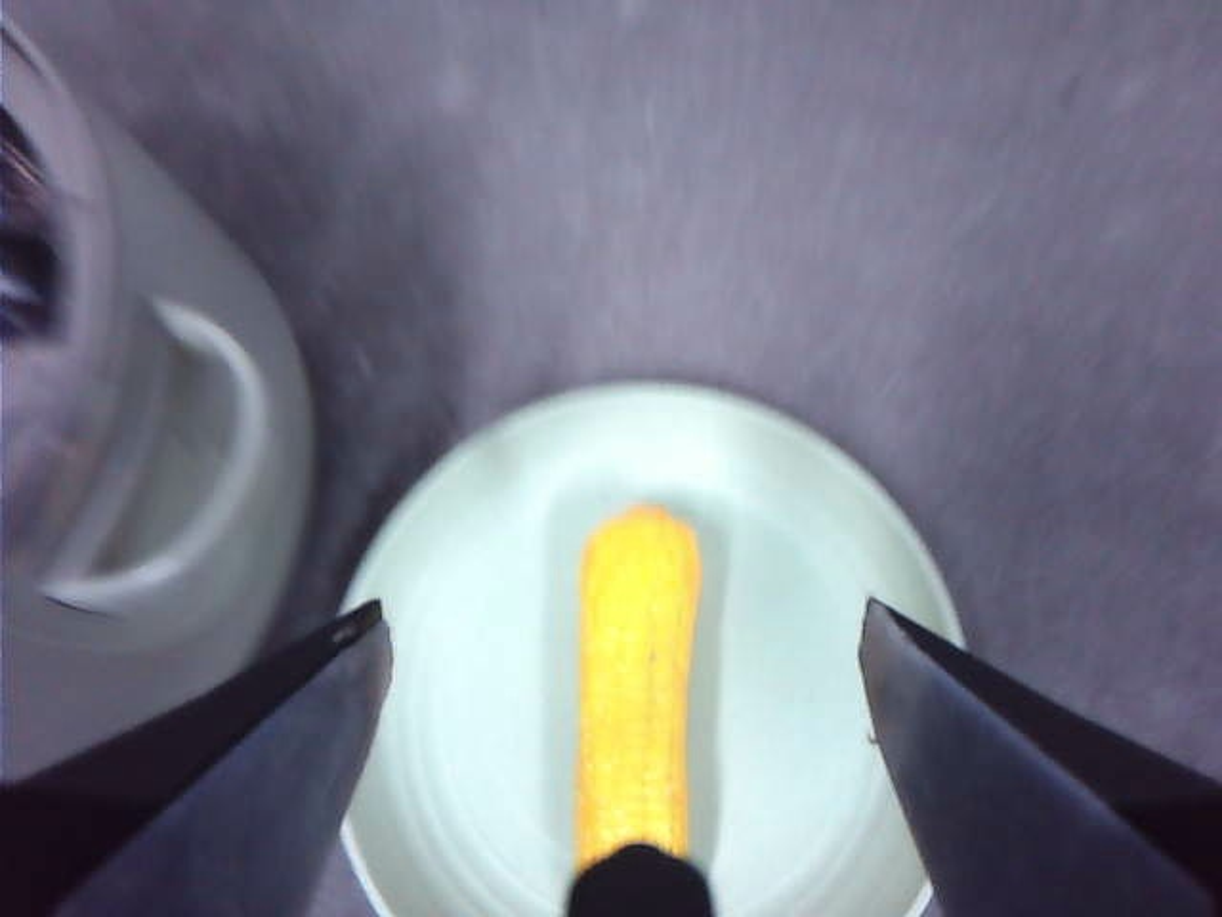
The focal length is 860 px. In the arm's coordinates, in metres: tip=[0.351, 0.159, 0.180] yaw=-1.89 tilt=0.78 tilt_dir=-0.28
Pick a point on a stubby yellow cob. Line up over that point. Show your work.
Stubby yellow cob: at (642, 554)
Spot straight below the gripper: (639, 718)
Error right in the picture ≈ 0.001 m
Error up in the picture ≈ 0.048 m
Picture right, in the arm's axes = (cos(yaw), sin(yaw)) = (cos(-1.89), sin(-1.89)) = (-0.314, -0.949)
Picture up, in the arm's axes = (-sin(yaw), cos(yaw)) = (0.949, -0.314)
Move = error right · picture right + error up · picture up = 0.001 · (-0.314, -0.949) + 0.048 · (0.949, -0.314) = (0.045, -0.016) m
Goal = tip + move = (0.351, 0.159) + (0.045, -0.016) = (0.396, 0.143) m
Distance to move = √(0.045² + (-0.016)²) = 0.048 m
Lined up before the move (within 0.02 m)? 0.048 ≥ 0.02, so no
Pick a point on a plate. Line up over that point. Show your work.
Plate: at (461, 816)
Spot straight below the gripper: (639, 718)
Error right in the picture ≈ -0.058 m
Error up in the picture ≈ -0.026 m
Picture right, in the arm's axes = (cos(yaw), sin(yaw)) = (cos(-1.89), sin(-1.89)) = (-0.314, -0.949)
Picture up, in the arm's axes = (-sin(yaw), cos(yaw)) = (0.949, -0.314)
Move = error right · picture right + error up · picture up = -0.058 · (-0.314, -0.949) + (-0.026) · (0.949, -0.314) = (-0.006, 0.063) m
Goal = tip + move = (0.351, 0.159) + (-0.006, 0.063) = (0.345, 0.222) m
Distance to move = √((-0.006)² + 0.063²) = 0.063 m
Lined up before the move (within 0.02 m)? 0.063 ≥ 0.02, so no
